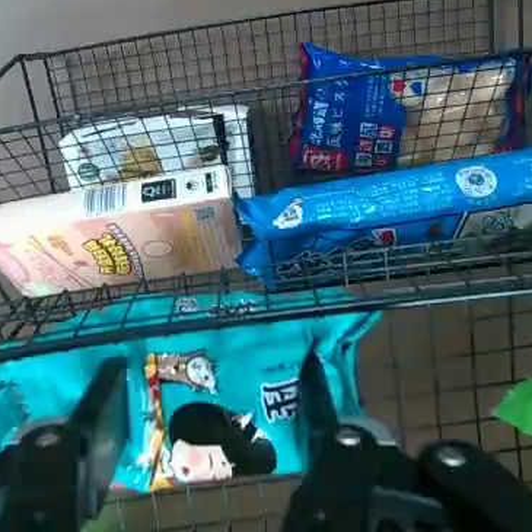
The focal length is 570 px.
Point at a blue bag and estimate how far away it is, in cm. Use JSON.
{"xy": [303, 226], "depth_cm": 32.2}
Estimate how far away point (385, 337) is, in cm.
56.2
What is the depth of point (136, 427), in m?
0.150
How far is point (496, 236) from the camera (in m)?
0.332
